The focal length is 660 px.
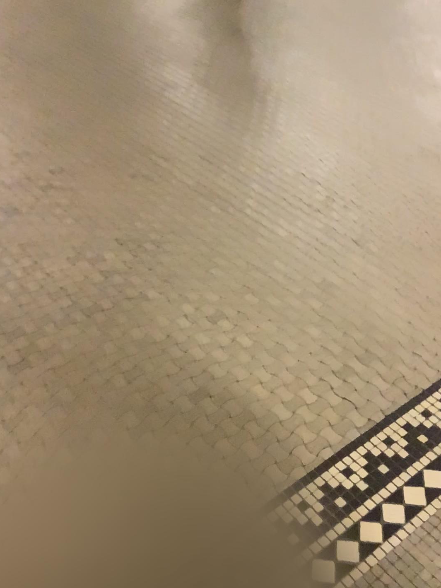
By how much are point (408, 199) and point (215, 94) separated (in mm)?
1167

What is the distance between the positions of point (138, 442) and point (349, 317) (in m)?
0.65

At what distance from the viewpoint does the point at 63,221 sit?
2140 millimetres

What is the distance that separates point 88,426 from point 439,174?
61.5 inches

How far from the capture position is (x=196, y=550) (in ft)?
4.01

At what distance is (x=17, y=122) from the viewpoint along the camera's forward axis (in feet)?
9.06

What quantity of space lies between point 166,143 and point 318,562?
1796 millimetres

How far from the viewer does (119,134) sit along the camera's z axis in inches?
104

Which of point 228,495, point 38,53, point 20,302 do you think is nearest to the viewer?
point 228,495

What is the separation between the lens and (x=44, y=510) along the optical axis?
1.31 m

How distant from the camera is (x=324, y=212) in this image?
7.04 feet

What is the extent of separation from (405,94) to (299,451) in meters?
2.05

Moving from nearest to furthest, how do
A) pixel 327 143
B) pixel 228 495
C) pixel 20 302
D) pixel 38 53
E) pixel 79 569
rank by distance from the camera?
pixel 79 569 < pixel 228 495 < pixel 20 302 < pixel 327 143 < pixel 38 53

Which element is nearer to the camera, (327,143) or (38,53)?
(327,143)

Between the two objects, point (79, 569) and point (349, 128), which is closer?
point (79, 569)

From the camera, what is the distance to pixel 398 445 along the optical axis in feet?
4.58

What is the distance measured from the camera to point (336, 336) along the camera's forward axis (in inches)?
65.7

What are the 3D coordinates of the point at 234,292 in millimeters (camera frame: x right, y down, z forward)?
(39, -3, 1819)

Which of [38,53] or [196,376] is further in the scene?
[38,53]

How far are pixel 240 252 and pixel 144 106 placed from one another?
119cm

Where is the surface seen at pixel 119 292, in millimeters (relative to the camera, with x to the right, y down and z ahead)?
(-278, -3, 1836)

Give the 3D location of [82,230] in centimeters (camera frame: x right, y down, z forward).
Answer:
(-43, -20, 209)

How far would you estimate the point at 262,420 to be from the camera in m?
1.46
